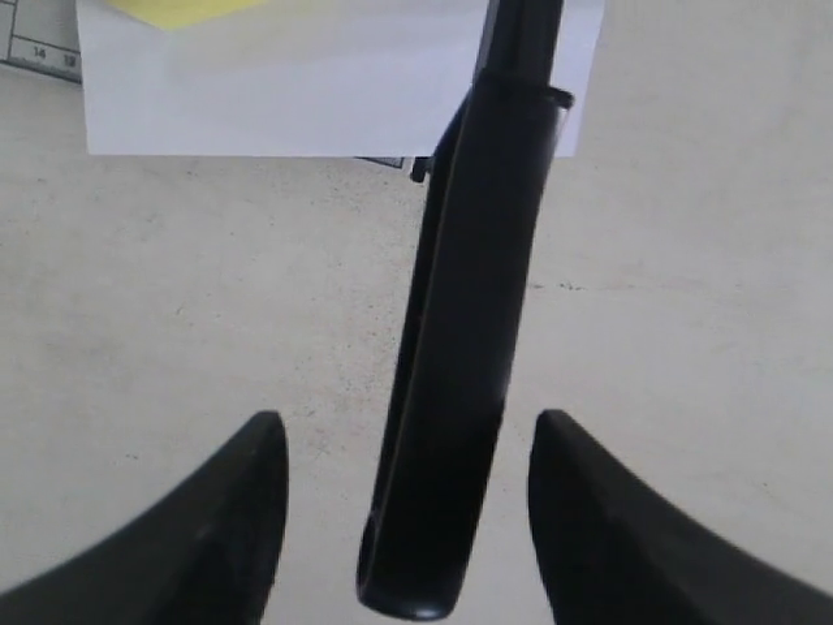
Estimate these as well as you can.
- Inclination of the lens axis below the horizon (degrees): 75
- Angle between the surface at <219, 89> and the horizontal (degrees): 1
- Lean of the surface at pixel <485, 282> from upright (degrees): 75
